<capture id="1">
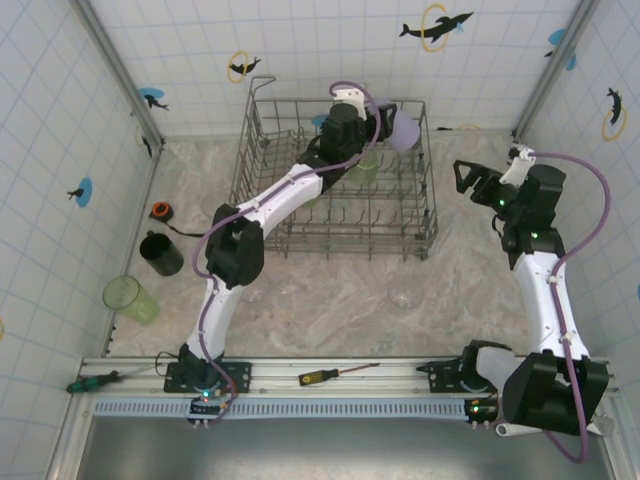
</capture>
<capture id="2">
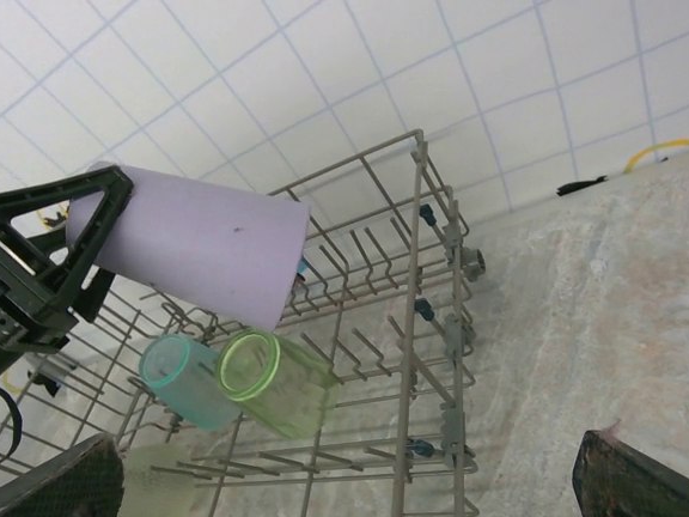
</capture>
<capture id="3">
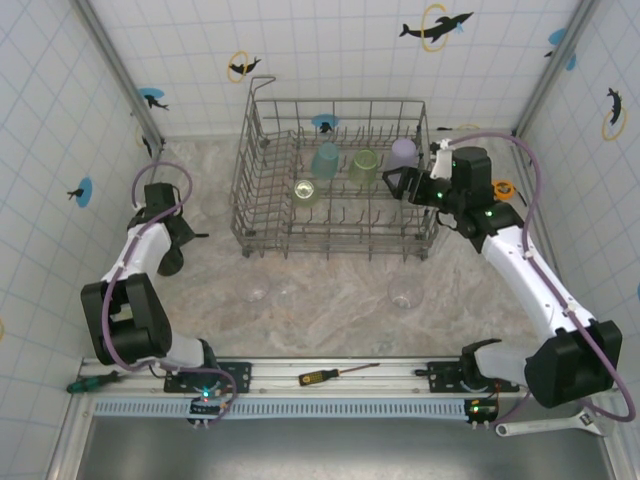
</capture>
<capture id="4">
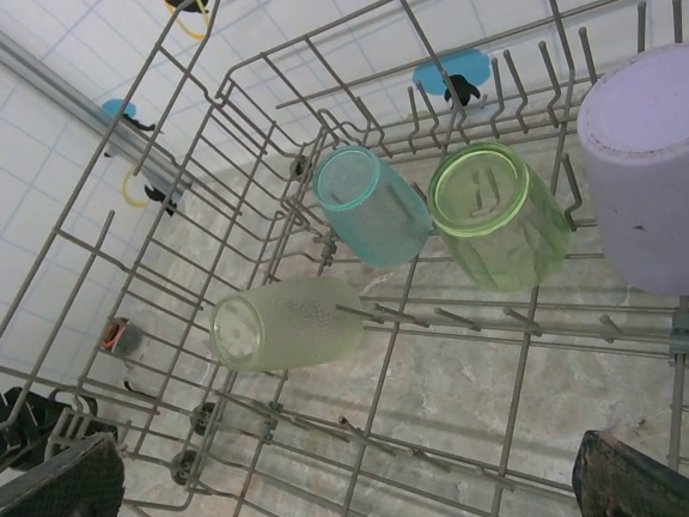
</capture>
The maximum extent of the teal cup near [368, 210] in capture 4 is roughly 4.5 inches.
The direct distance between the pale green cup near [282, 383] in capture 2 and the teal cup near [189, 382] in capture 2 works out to 4.3 inches.
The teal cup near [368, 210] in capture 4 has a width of 2.6 inches.
